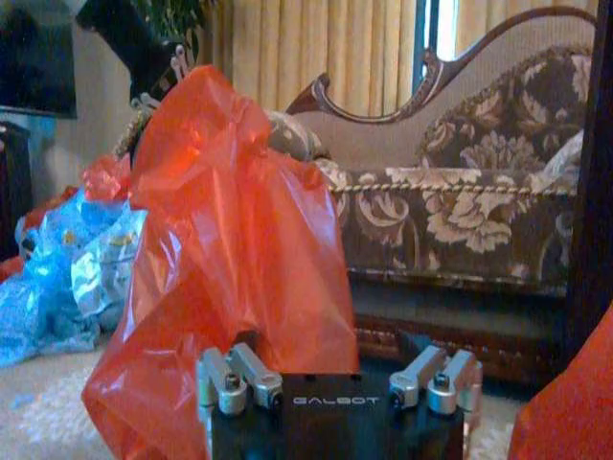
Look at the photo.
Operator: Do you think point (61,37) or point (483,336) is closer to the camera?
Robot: Point (483,336)
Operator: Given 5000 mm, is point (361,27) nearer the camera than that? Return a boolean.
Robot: True
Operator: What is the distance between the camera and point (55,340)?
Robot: 1011 mm
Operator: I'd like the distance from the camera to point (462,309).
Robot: 824 mm
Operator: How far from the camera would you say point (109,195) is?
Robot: 1337 mm
